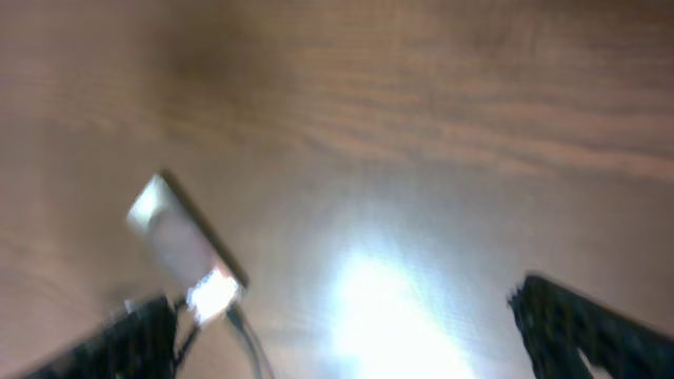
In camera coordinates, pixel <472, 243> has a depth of 0.276 m.
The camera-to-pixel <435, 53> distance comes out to 0.267 m.
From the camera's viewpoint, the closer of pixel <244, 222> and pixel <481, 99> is pixel <481, 99>.
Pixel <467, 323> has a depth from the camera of 0.285 m.
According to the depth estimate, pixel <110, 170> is 0.412 m from the camera.
